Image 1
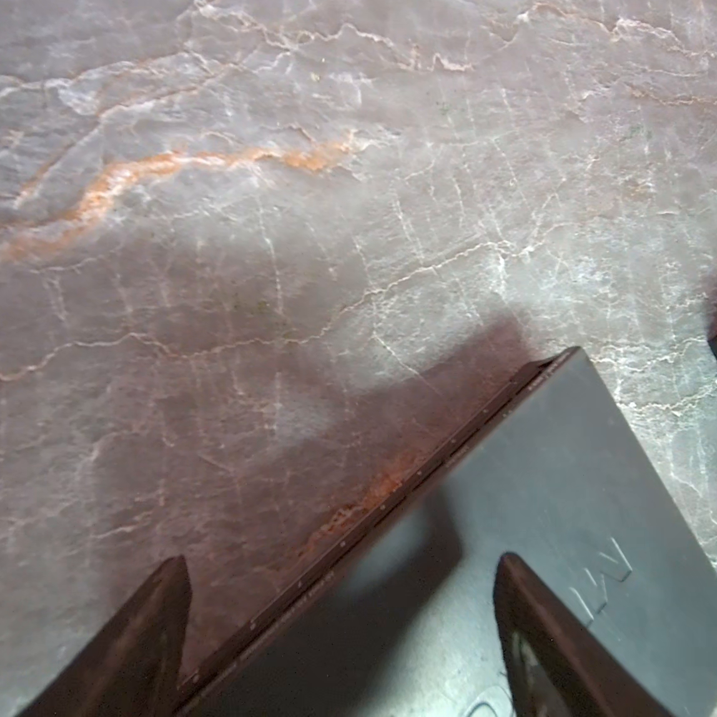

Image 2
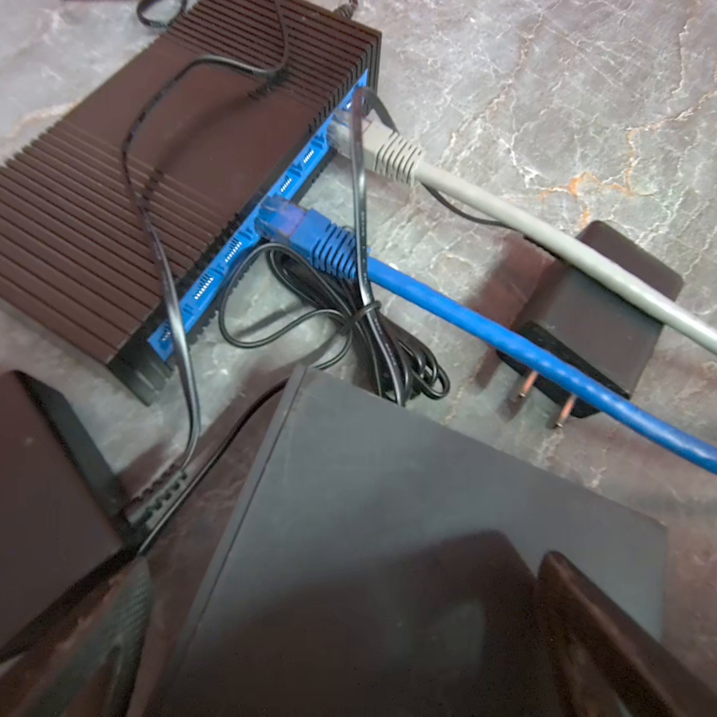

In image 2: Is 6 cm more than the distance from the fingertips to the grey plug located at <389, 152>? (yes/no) no
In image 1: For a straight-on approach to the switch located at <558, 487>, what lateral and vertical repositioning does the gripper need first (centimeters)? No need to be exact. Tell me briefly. 6 cm right and 0 cm up, then it's aligned.
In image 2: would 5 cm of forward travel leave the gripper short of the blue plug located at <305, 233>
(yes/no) yes
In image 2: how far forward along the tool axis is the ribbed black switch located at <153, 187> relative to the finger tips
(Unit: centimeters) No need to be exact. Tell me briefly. The ribbed black switch located at <153, 187>: 6 cm.
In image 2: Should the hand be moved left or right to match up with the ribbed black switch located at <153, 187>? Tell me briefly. Left, that's it.
